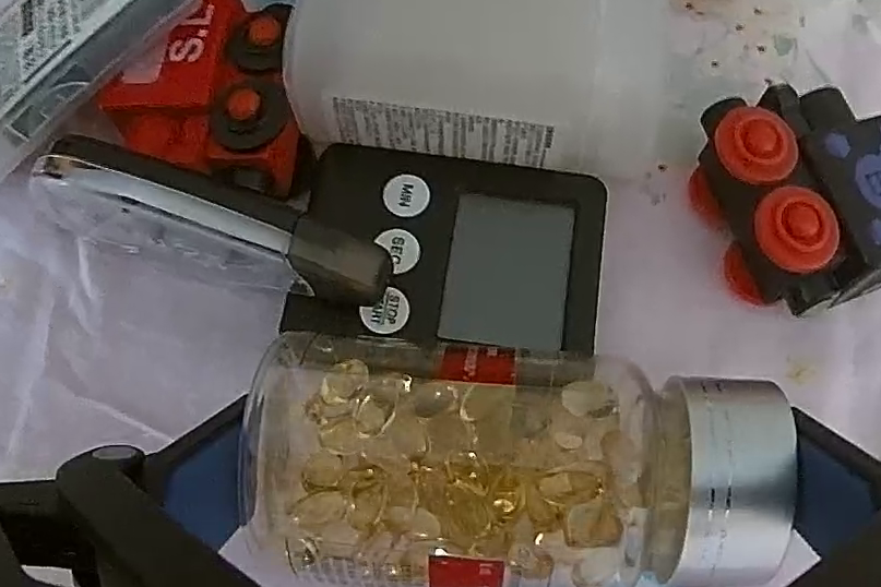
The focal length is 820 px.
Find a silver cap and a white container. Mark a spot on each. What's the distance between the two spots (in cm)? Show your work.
Silver cap: at (741, 421), depth ~ 11.8 cm
White container: at (455, 23), depth ~ 16.9 cm
Offset in the image plane ~ 8.7 cm
Depth offset = 16.9 - 11.8 = 5.1 cm
Distance = sqrt(offset in the image plane**2 + depth offset**2) = sqrt(8.7**2 + 5.1**2) = 10.1 cm
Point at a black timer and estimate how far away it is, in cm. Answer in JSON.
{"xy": [498, 249], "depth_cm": 18.3}
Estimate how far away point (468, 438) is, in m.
0.117
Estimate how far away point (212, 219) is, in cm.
15.5
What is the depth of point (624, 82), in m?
0.167
